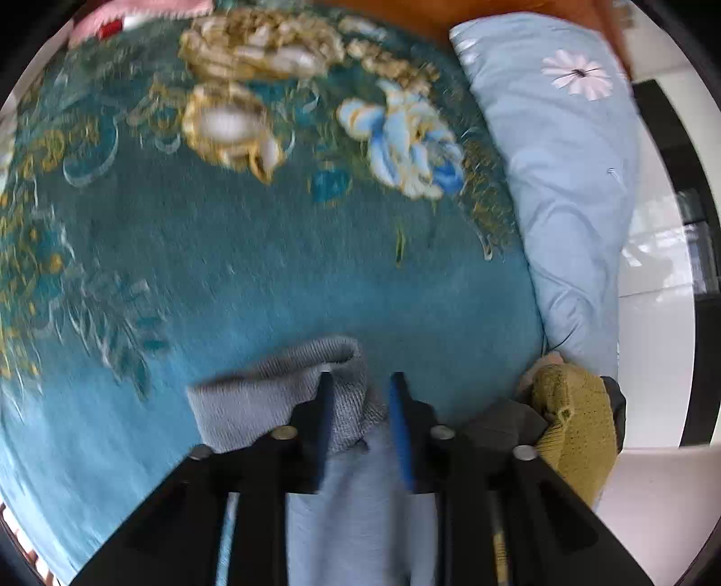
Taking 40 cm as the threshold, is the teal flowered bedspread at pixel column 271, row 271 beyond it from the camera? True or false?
false
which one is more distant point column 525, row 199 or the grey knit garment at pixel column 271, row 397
Point column 525, row 199 sits farther back.
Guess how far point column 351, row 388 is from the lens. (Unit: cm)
Roughly 15.7 cm from the viewpoint.
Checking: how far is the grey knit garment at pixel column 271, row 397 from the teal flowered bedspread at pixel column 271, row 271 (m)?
Just about 0.089 m.
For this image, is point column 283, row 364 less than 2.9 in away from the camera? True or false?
false
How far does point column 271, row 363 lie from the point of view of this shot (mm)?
Its depth is about 174 mm.
